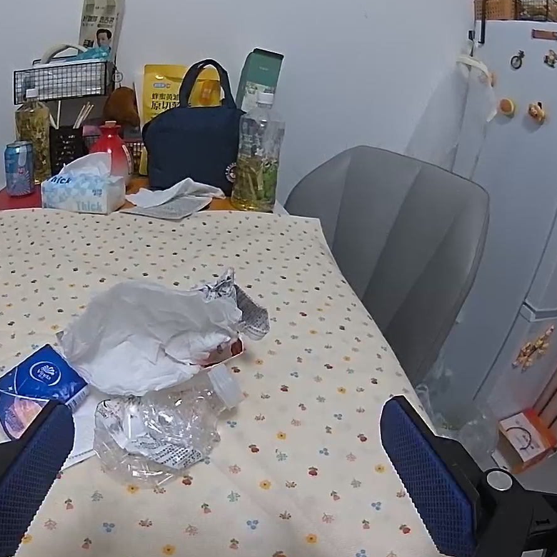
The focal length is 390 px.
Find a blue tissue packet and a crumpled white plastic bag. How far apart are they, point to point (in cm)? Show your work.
Blue tissue packet: pixel (36, 391), depth ≈ 24.6 cm
Crumpled white plastic bag: pixel (145, 341), depth ≈ 26.1 cm
Gap in the image plane ≈ 8.9 cm
Depth gap = 26.1 - 24.6 = 1.5 cm
Distance = sqrt(gap in the image plane^2 + depth gap^2) = sqrt(8.9^2 + 1.5^2) = 9.0 cm
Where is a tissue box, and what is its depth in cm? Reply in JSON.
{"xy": [83, 191], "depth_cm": 61.1}
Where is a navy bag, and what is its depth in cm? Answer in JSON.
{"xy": [192, 144], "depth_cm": 73.2}
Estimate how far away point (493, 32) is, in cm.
79.5
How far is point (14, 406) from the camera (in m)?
0.235
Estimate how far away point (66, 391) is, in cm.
25.3
